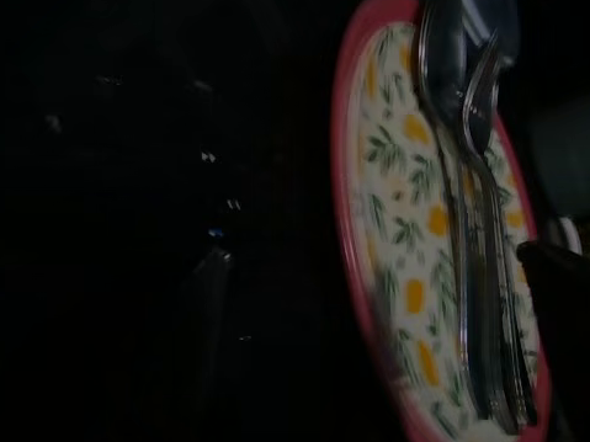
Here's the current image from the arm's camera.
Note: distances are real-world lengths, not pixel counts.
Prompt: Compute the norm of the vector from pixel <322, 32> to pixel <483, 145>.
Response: About 0.108 metres apart.

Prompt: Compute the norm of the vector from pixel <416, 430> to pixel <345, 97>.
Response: About 0.106 metres apart.

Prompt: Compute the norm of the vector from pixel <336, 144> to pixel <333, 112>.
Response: About 0.011 metres apart.

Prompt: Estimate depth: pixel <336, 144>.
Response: It's about 0.151 metres away.

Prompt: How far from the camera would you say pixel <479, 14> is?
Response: About 0.339 metres.

